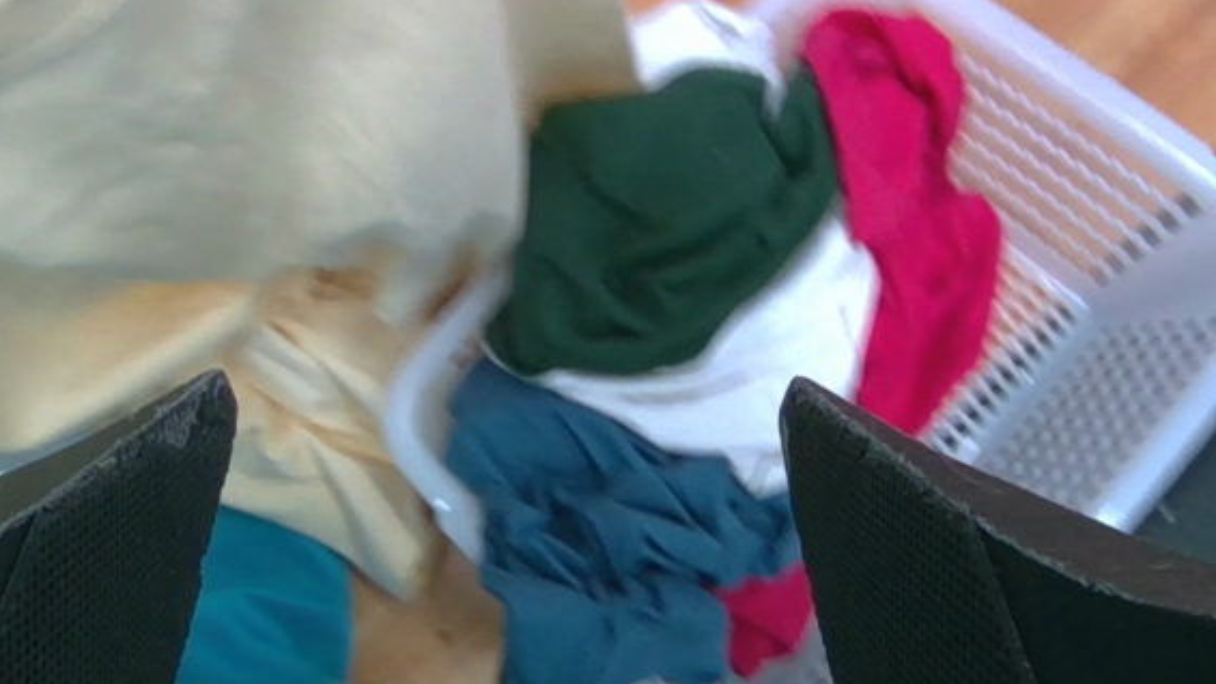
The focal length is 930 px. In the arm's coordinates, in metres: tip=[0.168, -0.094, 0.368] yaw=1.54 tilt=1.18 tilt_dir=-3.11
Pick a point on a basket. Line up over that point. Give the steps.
Basket: at (1156, 269)
Going straight down, the gripper lands at: (593, 500)
Gap right in the image ≈ 0.270 m
Gap up in the image ≈ 0.115 m
Image right, in the arm's axes = (cos(yaw), sin(yaw)) = (cos(1.54), sin(1.54)) = (0.031, 1.000)
Image up, in the arm's axes = (-sin(yaw), cos(yaw)) = (-1.000, 0.031)
Move = gap right × image right + gap up × image up = 0.270 × (0.031, 1.000) + 0.115 × (-1.000, 0.031) = (-0.107, 0.274) m
Target = tip + move = (0.168, -0.094) + (-0.107, 0.274) = (0.061, 0.180) m
Distance to move = √((-0.107)² + 0.274²) = 0.294 m
Already lined up (within 0.02 m)? 0.294 ≥ 0.02, so no
